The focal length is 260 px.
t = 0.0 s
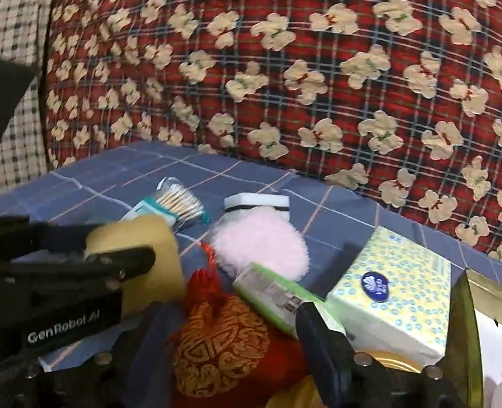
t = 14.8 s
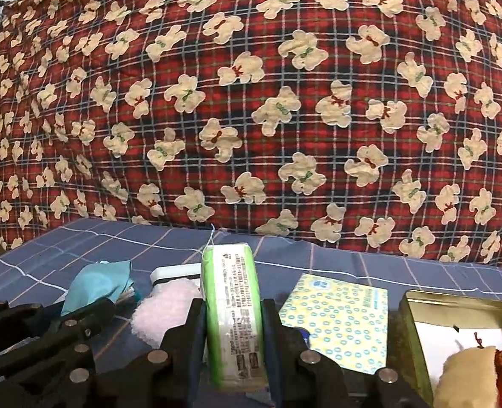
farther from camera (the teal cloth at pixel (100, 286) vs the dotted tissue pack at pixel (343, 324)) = The dotted tissue pack
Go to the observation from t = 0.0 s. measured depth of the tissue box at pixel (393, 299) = 145 mm
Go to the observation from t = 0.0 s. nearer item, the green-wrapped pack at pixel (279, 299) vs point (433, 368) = Point (433, 368)
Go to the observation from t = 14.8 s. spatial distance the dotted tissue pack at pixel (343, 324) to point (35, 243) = 538 mm
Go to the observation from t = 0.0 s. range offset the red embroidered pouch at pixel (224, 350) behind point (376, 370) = 44 mm
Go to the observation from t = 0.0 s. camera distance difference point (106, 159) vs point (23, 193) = 152 mm
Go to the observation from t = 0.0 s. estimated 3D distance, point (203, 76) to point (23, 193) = 373 mm
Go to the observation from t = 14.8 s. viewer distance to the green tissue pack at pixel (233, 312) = 100 mm
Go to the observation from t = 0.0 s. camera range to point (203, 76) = 445 mm
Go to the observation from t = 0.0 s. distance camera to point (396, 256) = 187 mm
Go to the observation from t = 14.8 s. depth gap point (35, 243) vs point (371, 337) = 229 mm
